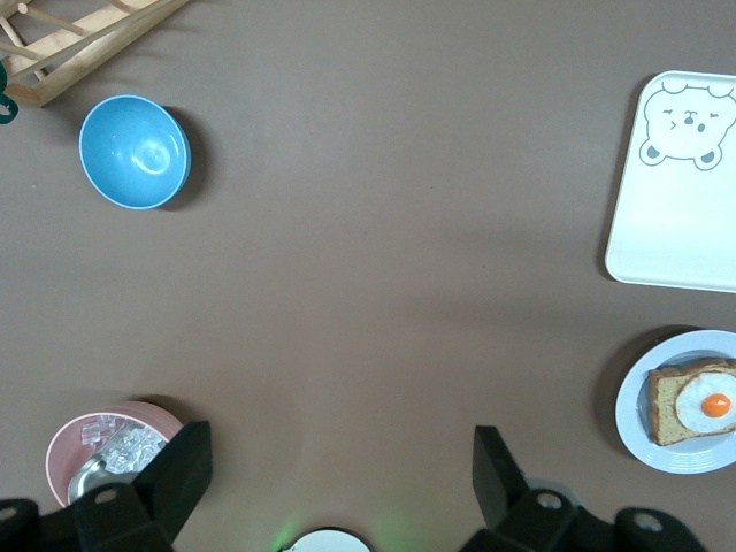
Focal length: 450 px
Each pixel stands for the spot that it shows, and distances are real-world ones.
[INFO] the spot at (196, 96) distance from the spot at (508, 498): 60.7 cm
[INFO] the spot at (135, 317) observed depth: 64.7 cm
[INFO] shallower of the spot at (247, 368) and the spot at (508, 498): the spot at (508, 498)
[INFO] the spot at (135, 317) distance from the spot at (47, 190): 20.9 cm
[INFO] the spot at (522, 221) depth value: 59.6 cm
[INFO] depth of the spot at (470, 252): 60.8 cm
[INFO] sensor-to-spot at (47, 190) distance: 60.9 cm
[INFO] the spot at (196, 96) observed depth: 57.4 cm
